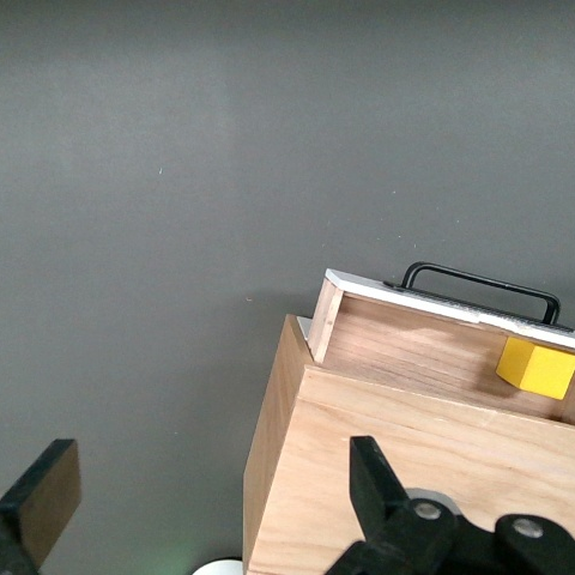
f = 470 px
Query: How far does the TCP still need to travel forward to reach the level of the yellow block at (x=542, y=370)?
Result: about 29.7 cm
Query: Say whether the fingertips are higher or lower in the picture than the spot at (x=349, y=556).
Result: higher
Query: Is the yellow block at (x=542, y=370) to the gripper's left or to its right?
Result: right
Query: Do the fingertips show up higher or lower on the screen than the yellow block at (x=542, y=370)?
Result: lower
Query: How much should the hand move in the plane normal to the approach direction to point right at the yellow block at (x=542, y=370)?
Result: right: 30.8 cm, then down: 4.3 cm
